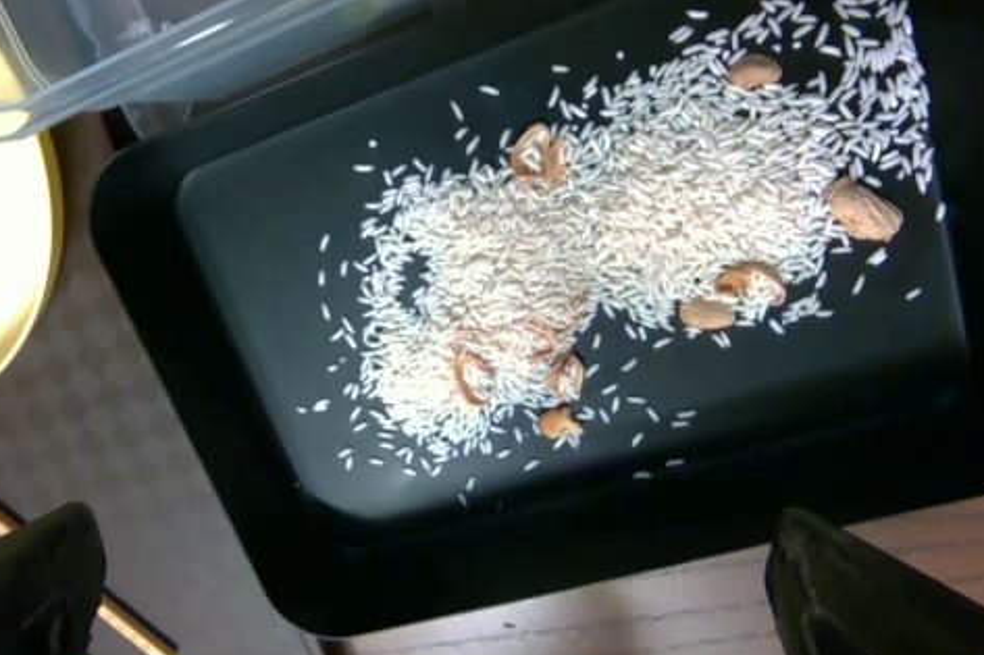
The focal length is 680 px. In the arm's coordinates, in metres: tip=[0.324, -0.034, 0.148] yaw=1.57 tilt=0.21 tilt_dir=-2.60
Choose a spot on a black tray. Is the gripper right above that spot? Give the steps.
Black tray: pixel (912, 406)
Spot straight below the gripper: (474, 309)
Gap right in the image ≈ 0.157 m
Gap up in the image ≈ -0.031 m
Image right, in the arm's axes = (cos(yaw), sin(yaw)) = (cos(1.57), sin(1.57)) = (0.001, 1.000)
Image up, in the arm's axes = (-sin(yaw), cos(yaw)) = (-1.000, 0.001)
Move = gap right × image right + gap up × image up = 0.157 × (0.001, 1.000) + (-0.031) × (-1.000, 0.001) = (0.031, 0.157) m
Target = tip + move = (0.324, -0.034) + (0.031, 0.157) = (0.355, 0.123) m
Distance to move = √(0.031² + 0.157²) = 0.160 m
Lined up (within 0.02 m)? 0.160 ≥ 0.02, so no
